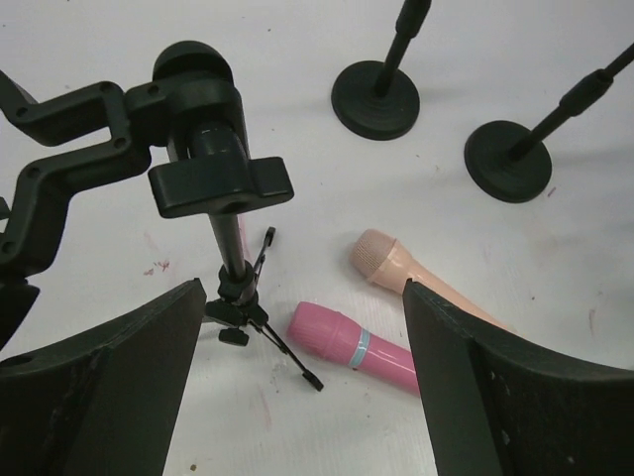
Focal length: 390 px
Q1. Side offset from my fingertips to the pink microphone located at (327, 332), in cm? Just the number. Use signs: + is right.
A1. 1.3

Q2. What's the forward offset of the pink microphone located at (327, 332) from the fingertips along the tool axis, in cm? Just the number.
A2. 7.4

